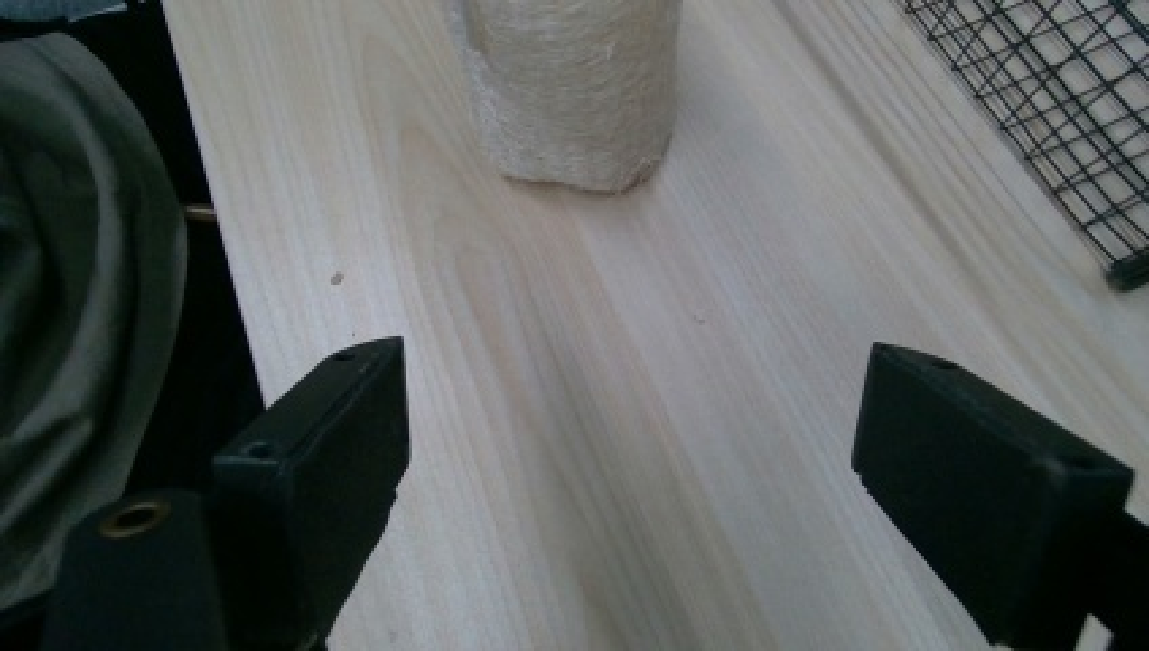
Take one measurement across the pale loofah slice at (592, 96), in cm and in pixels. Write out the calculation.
Real size ≈ 5.6 cm
Edge pixels: (472, 96), (673, 96)
Size in pixels = 673 - 472 = 201 px
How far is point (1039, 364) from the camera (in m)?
0.167
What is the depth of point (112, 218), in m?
0.273
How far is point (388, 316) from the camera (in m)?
0.182
